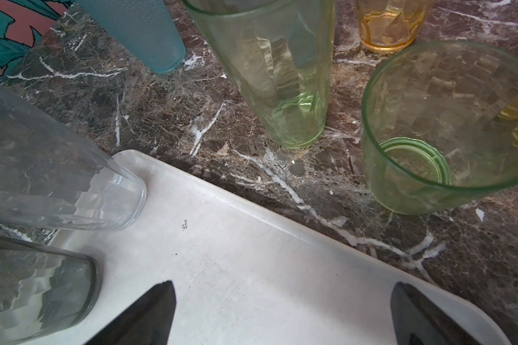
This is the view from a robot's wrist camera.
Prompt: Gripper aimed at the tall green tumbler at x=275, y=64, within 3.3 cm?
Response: No

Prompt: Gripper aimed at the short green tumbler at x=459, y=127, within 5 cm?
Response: No

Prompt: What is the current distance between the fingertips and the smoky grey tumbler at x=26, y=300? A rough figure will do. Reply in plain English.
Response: Close to 20 cm.

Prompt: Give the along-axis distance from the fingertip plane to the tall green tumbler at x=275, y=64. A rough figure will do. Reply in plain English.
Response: About 7 cm along the axis.

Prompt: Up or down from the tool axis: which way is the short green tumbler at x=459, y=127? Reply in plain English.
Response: The gripper should go up.

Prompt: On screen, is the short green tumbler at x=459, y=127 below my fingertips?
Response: No.

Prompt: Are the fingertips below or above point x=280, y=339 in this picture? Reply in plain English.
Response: In the picture, the fingertips are above point x=280, y=339.

